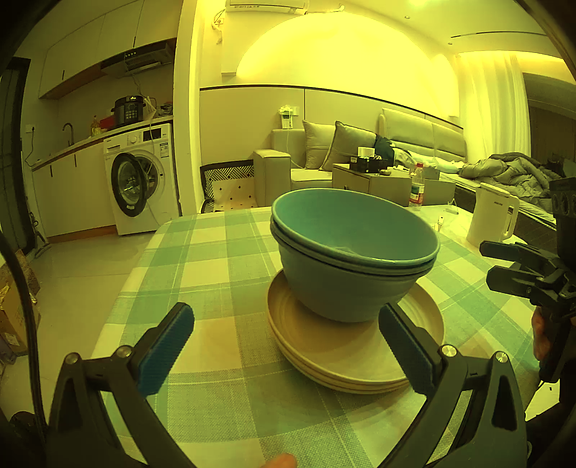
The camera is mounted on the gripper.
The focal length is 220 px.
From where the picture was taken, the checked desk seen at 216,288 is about 0.30 m away.
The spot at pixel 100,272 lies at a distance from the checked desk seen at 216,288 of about 1.35 m.
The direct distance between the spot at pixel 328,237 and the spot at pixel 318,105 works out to 2.19 m.
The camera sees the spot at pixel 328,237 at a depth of 0.27 m.
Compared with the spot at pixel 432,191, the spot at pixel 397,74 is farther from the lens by 0.88 m.
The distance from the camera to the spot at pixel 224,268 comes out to 0.35 m.
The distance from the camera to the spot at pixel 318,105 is 1.96 m.
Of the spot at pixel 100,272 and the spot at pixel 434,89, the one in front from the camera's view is the spot at pixel 100,272.
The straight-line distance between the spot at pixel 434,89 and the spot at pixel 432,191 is 2.48 m.
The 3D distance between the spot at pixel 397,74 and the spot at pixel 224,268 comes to 3.01 m.
